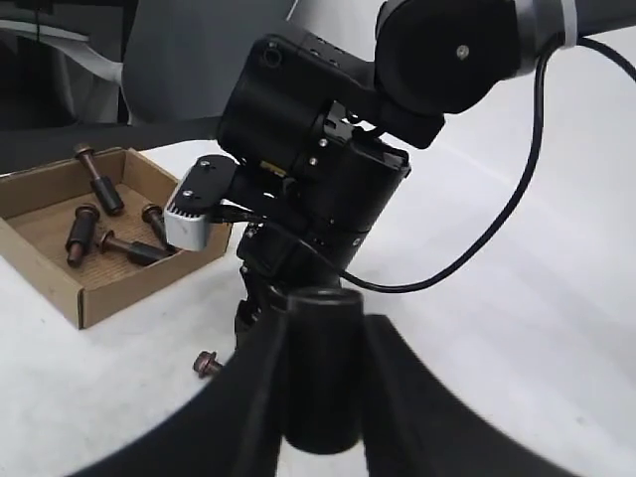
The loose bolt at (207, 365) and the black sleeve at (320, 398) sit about 26.7 cm from each other.
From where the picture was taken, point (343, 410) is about 10.4 cm away.
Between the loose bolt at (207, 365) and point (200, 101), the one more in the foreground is the loose bolt at (207, 365).
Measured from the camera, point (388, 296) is 48.1 cm away.
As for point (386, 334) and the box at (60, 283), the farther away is the box at (60, 283).
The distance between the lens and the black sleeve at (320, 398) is 10.3 cm.
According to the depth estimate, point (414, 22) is 23.4 cm from the camera.
